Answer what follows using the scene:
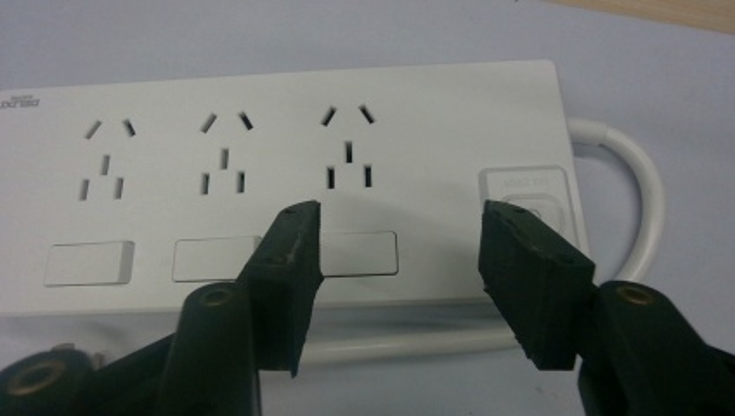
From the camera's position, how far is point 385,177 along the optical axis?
12.8cm

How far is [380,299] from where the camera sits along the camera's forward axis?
118 mm

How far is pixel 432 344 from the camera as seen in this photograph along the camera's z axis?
0.126 m

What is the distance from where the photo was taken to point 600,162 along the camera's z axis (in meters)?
0.151

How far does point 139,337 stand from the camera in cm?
14.2

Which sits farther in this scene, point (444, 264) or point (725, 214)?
point (725, 214)

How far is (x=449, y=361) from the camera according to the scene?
0.136m

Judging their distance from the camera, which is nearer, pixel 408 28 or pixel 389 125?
pixel 389 125

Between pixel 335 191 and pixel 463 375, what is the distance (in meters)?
0.080

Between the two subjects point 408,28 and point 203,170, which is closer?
point 203,170

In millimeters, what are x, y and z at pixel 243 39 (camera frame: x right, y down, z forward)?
(-58, -79, 176)

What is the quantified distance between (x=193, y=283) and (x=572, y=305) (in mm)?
109

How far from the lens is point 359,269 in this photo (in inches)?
4.71

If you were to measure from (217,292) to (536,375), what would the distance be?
4.66 inches

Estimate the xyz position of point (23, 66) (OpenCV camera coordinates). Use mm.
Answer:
(-163, -67, 178)

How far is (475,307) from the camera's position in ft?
0.437

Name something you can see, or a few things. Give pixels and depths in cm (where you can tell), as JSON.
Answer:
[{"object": "power strip", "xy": [286, 182], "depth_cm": 12.9}, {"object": "main button", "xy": [527, 208]}]

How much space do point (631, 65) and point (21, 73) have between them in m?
0.278
